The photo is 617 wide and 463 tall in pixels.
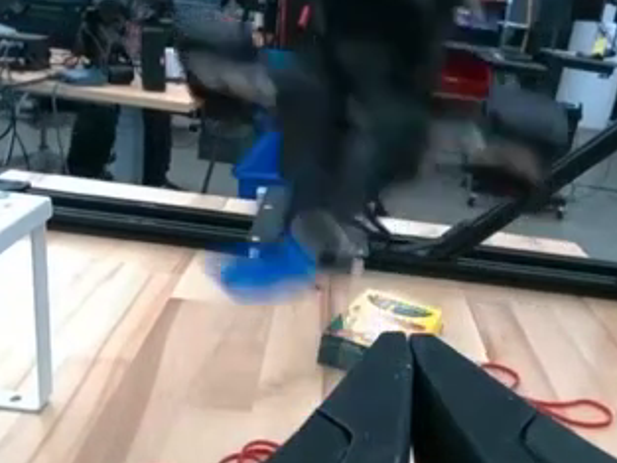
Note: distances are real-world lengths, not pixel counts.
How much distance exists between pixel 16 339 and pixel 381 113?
13.68 inches

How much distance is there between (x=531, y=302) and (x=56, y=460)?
46.5 centimetres

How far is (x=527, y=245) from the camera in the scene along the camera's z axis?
2.540 feet

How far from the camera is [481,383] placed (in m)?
0.082

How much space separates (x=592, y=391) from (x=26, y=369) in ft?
1.386

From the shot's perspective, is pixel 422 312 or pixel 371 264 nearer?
pixel 422 312

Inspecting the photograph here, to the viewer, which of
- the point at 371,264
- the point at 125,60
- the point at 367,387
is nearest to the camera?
the point at 367,387

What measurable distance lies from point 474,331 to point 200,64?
362 mm

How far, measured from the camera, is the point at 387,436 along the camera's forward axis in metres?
0.069

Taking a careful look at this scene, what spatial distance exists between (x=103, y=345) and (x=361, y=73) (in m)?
0.316

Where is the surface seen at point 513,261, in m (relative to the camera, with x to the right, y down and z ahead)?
(0.230, 0.033, 0.700)

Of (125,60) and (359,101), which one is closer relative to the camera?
(359,101)

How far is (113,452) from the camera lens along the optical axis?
376mm

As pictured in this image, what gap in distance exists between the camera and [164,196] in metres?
0.811

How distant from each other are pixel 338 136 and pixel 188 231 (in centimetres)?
43.5

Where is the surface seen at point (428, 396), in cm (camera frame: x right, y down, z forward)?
(1.6, 2.2, 8.4)

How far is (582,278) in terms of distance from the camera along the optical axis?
0.669 metres

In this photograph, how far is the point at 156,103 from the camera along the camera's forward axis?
1.816m

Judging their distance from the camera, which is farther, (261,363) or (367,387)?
(261,363)

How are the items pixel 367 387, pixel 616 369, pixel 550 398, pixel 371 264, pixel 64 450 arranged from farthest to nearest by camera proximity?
pixel 371 264, pixel 616 369, pixel 550 398, pixel 64 450, pixel 367 387

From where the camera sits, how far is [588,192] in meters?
3.698

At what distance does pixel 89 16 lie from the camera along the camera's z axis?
2.060 meters

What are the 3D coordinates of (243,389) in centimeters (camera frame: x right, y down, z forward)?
(-4.5, 11.1, 44.8)
